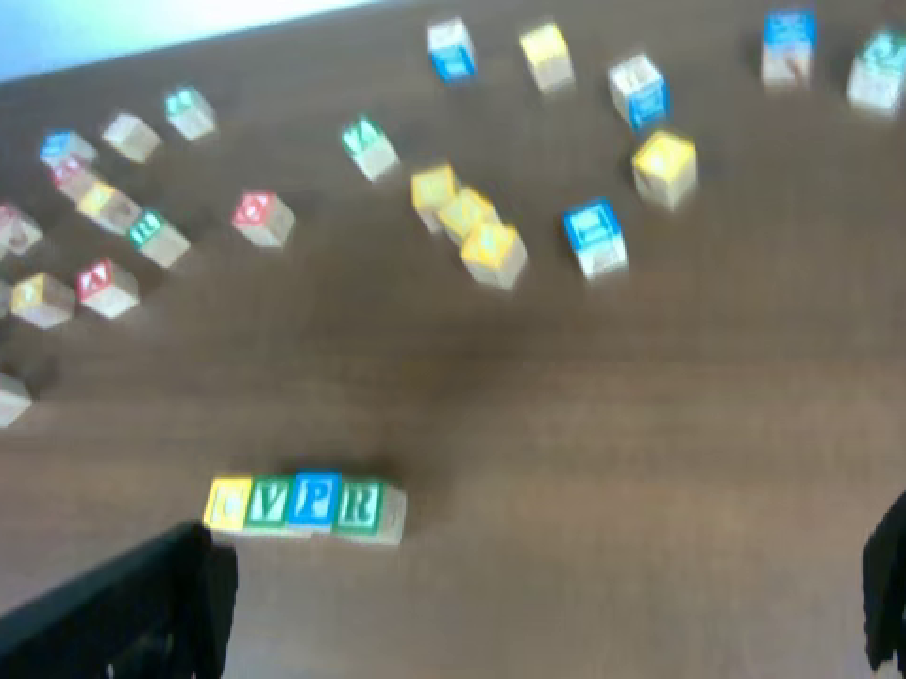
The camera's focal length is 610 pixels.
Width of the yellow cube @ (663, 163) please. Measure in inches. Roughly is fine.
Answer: 2 in
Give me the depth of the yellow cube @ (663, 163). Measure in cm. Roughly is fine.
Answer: 39 cm
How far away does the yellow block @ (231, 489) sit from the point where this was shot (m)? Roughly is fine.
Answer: 0.38 m
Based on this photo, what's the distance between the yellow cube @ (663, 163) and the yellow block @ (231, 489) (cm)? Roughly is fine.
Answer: 34 cm
